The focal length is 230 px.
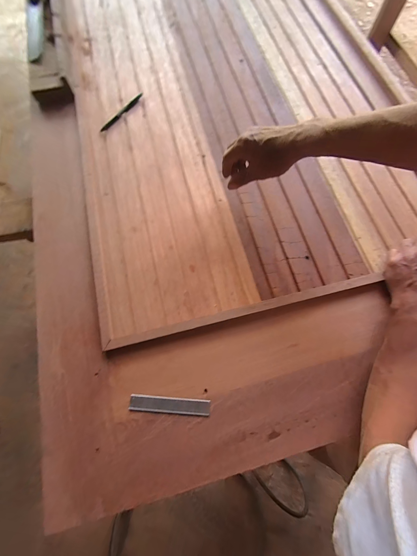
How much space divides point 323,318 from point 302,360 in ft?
0.260

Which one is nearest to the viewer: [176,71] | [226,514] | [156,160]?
[156,160]

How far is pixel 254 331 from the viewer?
383mm

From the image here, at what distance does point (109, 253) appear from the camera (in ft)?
1.387

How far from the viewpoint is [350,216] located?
0.464 metres

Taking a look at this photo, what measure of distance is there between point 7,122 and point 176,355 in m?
2.204

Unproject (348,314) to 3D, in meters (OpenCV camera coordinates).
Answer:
(0.242, 0.063, 0.398)

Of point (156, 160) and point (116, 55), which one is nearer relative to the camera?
point (156, 160)

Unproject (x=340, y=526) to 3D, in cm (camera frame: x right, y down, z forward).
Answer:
(14.0, 26.5, 24.5)

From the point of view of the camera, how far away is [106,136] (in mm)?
516

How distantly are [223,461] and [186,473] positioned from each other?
54 mm

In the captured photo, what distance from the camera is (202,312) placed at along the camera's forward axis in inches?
15.63

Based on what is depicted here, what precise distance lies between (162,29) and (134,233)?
2.081 feet

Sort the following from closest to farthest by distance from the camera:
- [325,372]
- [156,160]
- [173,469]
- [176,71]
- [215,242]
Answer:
[173,469], [325,372], [215,242], [156,160], [176,71]

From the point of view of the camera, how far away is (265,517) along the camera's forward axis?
103.3 cm

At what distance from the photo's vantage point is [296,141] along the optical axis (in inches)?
12.74

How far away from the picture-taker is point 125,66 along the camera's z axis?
0.588 meters

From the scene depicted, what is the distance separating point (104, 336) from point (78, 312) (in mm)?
68

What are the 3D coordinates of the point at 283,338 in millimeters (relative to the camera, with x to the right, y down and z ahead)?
(125, 101, 385)

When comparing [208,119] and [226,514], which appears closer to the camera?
[208,119]

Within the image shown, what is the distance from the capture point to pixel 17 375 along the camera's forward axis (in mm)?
1159

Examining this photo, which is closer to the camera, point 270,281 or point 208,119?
point 270,281

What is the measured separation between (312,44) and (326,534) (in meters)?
1.775
